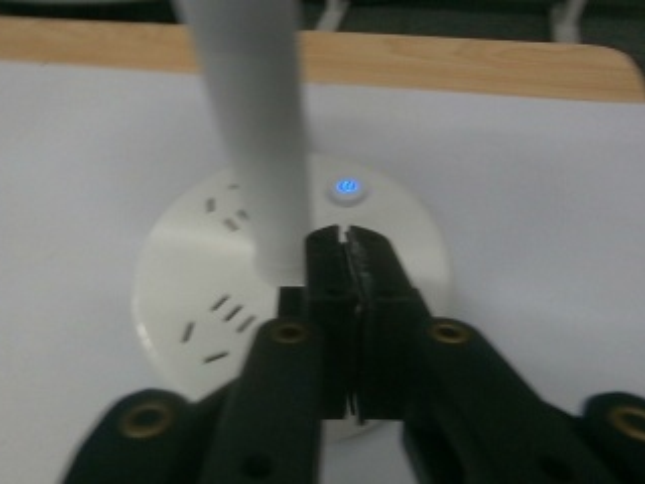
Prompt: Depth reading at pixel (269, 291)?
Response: roughly 15.5 cm

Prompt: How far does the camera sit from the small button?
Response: roughly 18.1 cm

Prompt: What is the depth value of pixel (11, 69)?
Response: roughly 29.6 cm

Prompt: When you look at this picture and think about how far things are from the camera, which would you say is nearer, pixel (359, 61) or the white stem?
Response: the white stem

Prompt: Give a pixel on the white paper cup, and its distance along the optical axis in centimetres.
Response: I don't see a white paper cup.

